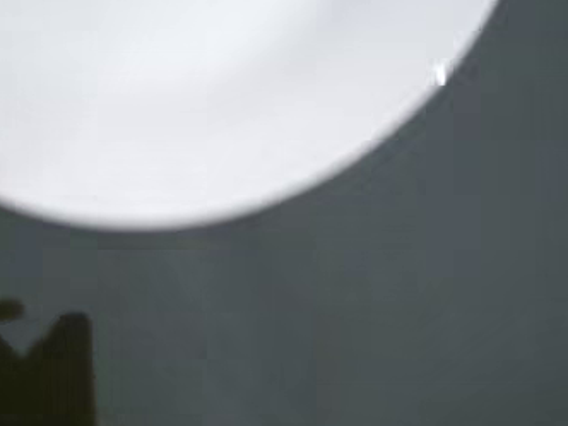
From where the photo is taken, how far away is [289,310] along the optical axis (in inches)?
7.28

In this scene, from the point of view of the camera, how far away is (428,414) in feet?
0.62

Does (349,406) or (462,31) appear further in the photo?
(349,406)

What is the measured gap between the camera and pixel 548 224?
0.19m

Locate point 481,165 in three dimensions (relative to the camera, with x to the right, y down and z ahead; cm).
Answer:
(5.6, -1.3, 19.2)

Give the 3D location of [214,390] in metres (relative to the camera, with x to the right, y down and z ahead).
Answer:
(-0.021, 0.056, 0.182)

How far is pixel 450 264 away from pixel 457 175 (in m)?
0.03

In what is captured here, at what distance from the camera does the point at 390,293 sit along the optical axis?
0.19m

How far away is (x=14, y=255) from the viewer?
17.7cm

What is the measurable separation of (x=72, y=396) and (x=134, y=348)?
2.6 centimetres

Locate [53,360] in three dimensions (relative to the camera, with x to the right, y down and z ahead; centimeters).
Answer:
(-7.3, 4.7, 17.7)

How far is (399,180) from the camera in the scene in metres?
0.19

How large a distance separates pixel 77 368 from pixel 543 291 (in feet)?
0.47

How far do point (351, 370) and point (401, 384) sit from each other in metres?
0.01

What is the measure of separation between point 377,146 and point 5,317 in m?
0.13

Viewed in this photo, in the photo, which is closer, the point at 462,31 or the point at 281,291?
the point at 462,31

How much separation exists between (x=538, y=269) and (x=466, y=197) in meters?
0.03

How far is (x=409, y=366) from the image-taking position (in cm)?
18.8

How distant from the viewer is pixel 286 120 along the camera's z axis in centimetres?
14.8

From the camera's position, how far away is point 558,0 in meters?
0.19

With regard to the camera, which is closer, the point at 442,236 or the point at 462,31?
the point at 462,31
